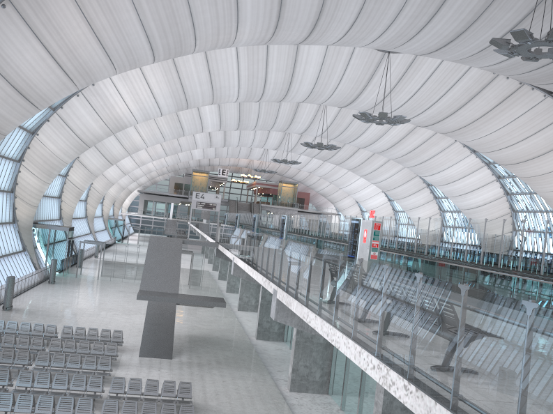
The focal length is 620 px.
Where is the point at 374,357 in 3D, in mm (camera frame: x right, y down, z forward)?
(1135, 1743, 7121)

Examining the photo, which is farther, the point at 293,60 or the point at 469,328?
the point at 293,60

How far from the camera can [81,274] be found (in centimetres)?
5360

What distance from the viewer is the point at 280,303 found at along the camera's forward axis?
13.8 metres

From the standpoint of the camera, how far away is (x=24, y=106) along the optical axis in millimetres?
28945

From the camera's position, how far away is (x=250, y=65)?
4463 centimetres

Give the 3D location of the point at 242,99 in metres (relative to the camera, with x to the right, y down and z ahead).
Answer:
(-2.77, -8.73, 50.27)

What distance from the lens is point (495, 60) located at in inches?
1368

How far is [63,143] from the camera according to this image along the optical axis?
148 feet

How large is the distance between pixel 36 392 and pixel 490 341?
682 inches

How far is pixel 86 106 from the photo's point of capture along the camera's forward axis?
143 ft

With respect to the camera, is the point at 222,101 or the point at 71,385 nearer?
the point at 71,385

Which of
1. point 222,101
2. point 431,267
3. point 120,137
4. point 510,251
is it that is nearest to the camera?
point 510,251

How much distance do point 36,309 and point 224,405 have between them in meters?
18.2

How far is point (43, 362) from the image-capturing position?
22.3m

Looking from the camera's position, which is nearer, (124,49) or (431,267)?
(431,267)

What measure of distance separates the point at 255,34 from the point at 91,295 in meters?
21.8

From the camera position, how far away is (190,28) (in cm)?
2895

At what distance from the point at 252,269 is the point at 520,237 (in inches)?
294

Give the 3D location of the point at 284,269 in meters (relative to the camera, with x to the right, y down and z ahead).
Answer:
(0.16, 1.34, 13.23)

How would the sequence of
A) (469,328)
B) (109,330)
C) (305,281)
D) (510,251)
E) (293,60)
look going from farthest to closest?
(293,60) → (109,330) → (510,251) → (305,281) → (469,328)

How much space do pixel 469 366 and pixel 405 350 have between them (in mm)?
1343

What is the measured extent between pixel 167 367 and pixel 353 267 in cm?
1866
